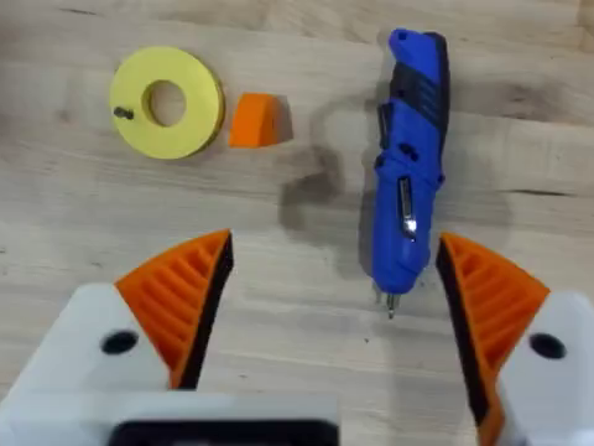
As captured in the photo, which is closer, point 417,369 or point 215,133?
point 215,133

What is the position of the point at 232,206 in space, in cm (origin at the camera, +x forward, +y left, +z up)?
(39.9, 5.6, 1.5)

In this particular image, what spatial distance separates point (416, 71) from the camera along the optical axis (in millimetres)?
332

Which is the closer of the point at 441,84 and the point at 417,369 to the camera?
the point at 441,84

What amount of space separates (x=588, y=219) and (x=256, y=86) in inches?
12.06

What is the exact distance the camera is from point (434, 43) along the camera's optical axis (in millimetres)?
328

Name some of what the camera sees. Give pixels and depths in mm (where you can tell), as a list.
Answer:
- small dark screw (123,112): 369 mm
- blue screwdriver (408,174): 341 mm
- flat yellow ring (166,102)

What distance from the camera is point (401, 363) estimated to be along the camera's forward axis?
415 mm

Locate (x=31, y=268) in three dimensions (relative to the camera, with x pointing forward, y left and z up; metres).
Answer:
(0.423, 0.239, -0.041)

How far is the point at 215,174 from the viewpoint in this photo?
1.293ft

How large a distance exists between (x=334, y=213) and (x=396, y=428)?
0.21 metres

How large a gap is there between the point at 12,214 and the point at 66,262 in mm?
61

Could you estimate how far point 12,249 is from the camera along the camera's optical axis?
1.380ft

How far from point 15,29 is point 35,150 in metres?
0.10

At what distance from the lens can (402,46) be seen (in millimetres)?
332

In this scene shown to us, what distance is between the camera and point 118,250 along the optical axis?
41.4cm

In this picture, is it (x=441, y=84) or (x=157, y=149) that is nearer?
(x=441, y=84)

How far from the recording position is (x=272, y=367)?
1.395ft
